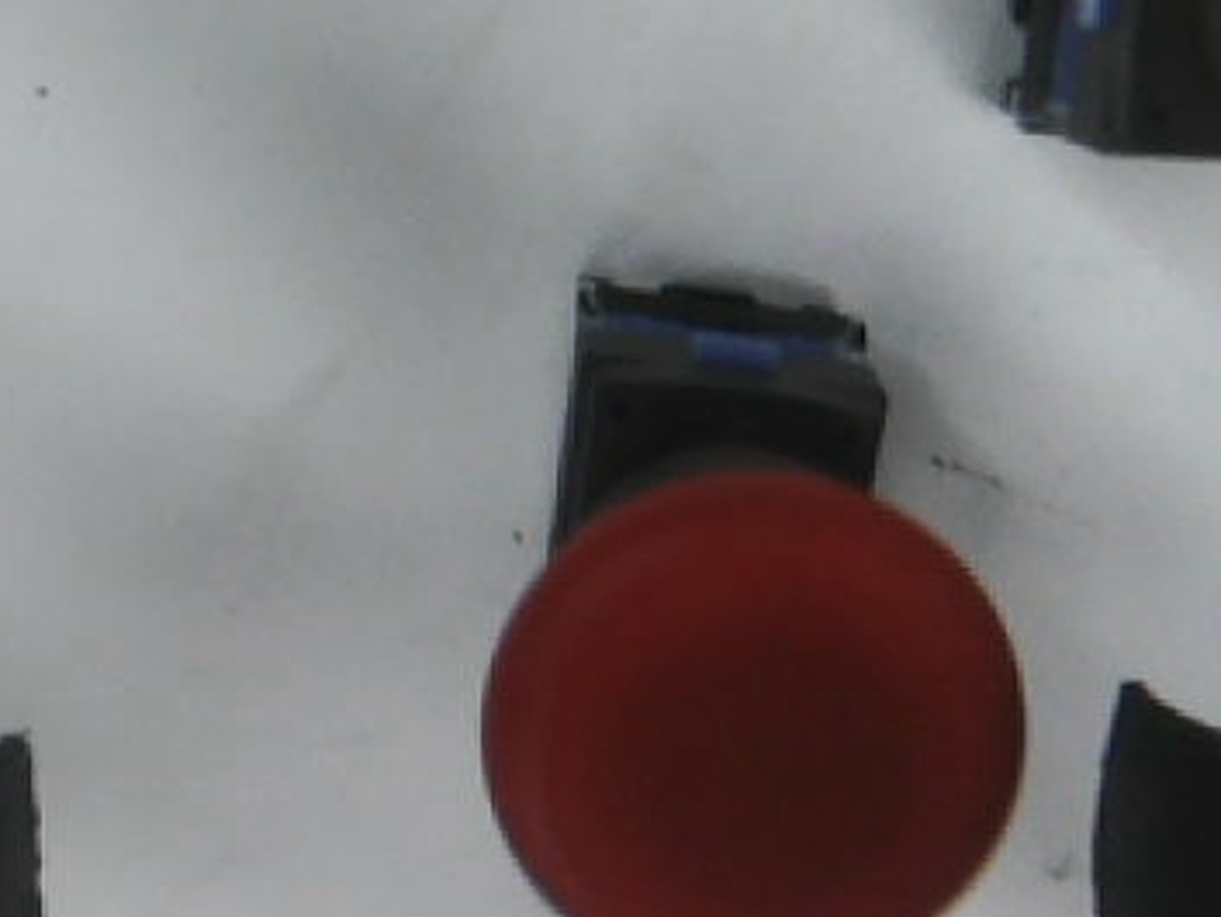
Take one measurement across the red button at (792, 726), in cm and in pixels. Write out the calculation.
True size ≈ 3.8 cm
Edge pixels: (485, 726), (1022, 726)
Apparent size = 1022 - 485 = 537 px
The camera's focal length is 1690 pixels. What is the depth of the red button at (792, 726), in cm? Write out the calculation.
Distance = focal length * true size / apparent size = 1690 * 3.8 / 537 = 12.0 cm
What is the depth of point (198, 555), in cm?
19.4
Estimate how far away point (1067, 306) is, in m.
0.19
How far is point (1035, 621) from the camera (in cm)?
19.7
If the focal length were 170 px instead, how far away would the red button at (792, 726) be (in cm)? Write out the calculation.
Distance = focal length * true size / apparent size = 170 * 3.8 / 537 = 1.2 cm
